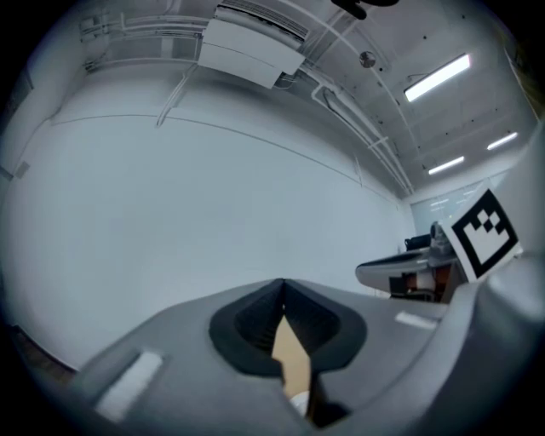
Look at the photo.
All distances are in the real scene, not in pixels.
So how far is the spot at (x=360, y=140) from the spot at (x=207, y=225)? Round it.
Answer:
332cm
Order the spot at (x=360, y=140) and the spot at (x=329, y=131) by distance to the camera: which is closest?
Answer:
The spot at (x=329, y=131)
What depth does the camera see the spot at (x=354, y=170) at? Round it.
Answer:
178cm
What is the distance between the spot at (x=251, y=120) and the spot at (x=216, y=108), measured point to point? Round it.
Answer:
34cm
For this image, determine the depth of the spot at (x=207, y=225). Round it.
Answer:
67cm
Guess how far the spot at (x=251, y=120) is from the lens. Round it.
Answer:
103cm
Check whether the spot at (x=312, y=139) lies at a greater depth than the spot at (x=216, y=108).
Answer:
Yes
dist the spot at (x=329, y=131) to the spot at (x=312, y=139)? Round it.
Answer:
65cm
